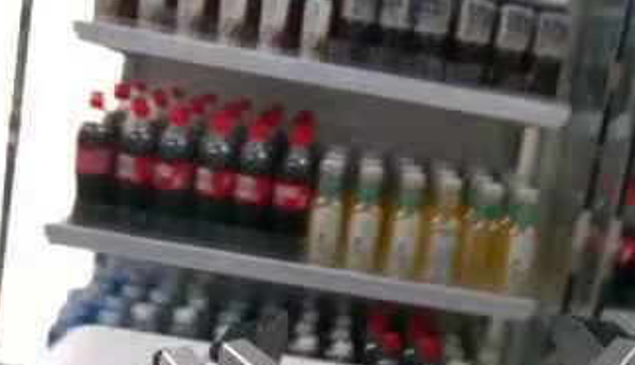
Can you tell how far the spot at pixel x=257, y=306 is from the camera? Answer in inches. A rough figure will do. 53 inches
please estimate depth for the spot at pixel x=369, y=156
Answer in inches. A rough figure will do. 50 inches
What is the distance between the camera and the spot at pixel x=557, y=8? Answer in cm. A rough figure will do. 114 centimeters
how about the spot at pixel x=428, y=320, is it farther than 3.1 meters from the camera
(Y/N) N
